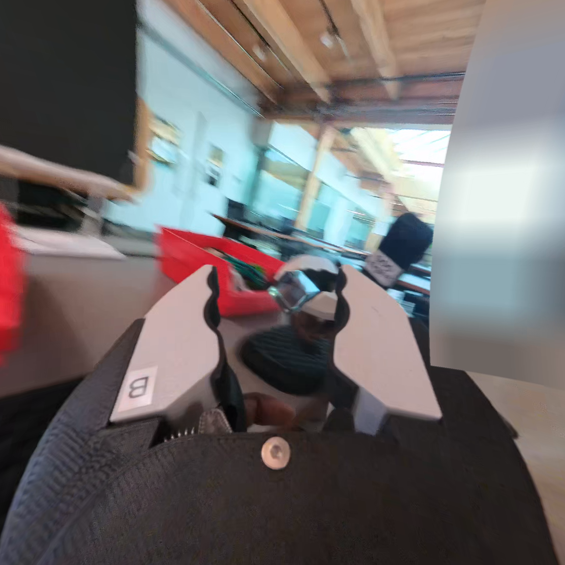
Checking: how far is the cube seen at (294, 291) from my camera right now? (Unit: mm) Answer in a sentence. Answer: Measured from the camera, the cube seen at (294, 291) is 185 mm away.
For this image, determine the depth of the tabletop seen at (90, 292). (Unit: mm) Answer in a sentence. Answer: The range from the camera to the tabletop seen at (90, 292) is 381 mm.
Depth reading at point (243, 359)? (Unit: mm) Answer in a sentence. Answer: Along the camera's viewing axis, point (243, 359) is 323 mm out.
